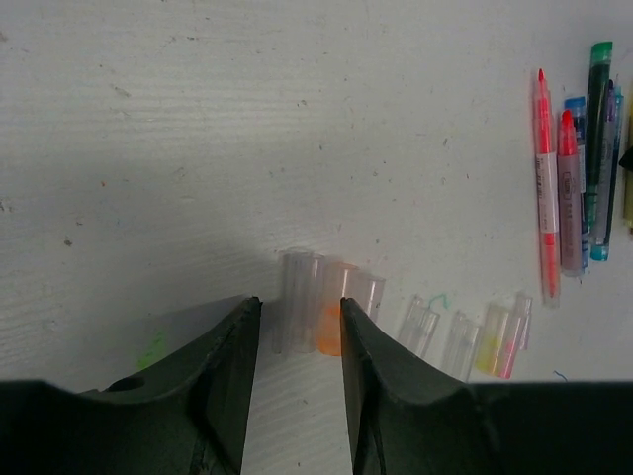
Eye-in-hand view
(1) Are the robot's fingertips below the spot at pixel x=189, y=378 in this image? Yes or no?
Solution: No.
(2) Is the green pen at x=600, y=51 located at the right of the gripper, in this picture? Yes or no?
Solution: yes
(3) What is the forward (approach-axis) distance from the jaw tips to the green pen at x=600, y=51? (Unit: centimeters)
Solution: Around 15.6 cm to go.
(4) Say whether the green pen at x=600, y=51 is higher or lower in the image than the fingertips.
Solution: In the image, the green pen at x=600, y=51 appears higher than the fingertips.
